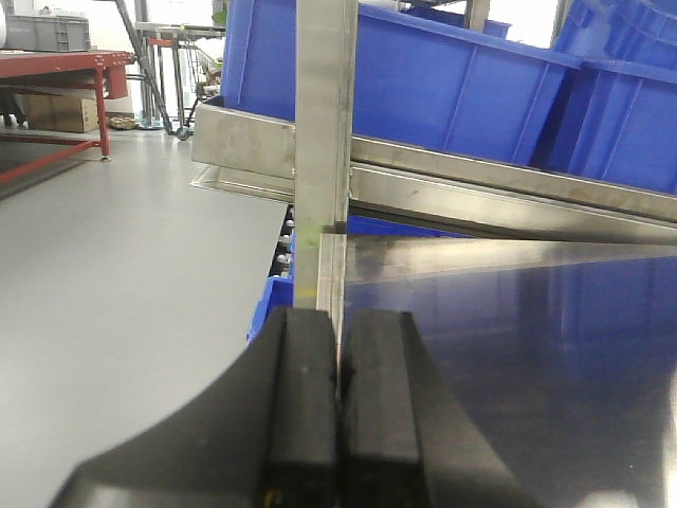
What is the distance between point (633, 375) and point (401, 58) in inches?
17.56

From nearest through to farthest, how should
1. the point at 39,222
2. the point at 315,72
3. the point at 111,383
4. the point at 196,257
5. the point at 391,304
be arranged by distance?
the point at 391,304 < the point at 315,72 < the point at 111,383 < the point at 196,257 < the point at 39,222

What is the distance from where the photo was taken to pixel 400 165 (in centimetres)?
61.8

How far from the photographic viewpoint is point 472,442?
2.97 inches

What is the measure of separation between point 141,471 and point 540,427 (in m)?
0.298

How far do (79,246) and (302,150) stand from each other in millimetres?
1862

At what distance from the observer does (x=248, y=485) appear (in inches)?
2.36

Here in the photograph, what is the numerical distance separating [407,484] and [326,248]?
463 mm

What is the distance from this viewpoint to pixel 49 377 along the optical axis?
4.390 feet

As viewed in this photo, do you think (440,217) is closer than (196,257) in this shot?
Yes

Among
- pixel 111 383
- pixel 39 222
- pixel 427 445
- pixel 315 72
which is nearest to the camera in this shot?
pixel 427 445

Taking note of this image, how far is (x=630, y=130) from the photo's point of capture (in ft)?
2.091

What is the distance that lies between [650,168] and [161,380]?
1169mm

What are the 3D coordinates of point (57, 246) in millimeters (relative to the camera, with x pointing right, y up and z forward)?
(-1094, -60, 2133)

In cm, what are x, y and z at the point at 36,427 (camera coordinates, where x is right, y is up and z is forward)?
(-64.8, -43.6, 117.1)

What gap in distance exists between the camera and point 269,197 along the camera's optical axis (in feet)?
2.069

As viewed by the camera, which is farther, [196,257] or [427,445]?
[196,257]

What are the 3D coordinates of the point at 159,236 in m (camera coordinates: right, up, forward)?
(-0.728, -0.023, 2.266)

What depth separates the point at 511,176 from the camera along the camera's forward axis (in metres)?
0.620

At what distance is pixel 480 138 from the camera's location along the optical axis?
2.309ft

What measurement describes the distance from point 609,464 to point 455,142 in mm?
491

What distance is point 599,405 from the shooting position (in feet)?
1.042

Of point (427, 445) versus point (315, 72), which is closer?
point (427, 445)
